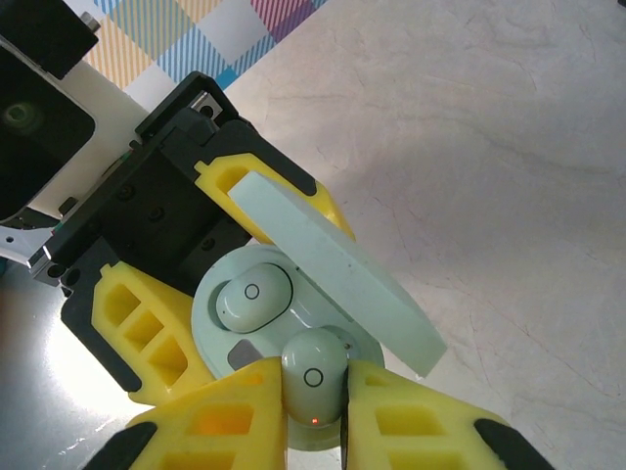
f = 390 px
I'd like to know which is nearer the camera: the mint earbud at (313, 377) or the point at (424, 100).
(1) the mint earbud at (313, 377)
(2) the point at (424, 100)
(1) the mint earbud at (313, 377)
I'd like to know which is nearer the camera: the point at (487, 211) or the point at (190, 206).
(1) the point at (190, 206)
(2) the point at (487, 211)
(1) the point at (190, 206)
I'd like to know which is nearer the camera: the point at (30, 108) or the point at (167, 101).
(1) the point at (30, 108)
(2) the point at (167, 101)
(1) the point at (30, 108)
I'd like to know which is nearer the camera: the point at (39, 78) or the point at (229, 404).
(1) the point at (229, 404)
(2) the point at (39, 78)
(1) the point at (229, 404)
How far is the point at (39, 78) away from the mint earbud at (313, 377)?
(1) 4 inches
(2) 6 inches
(1) 4 inches
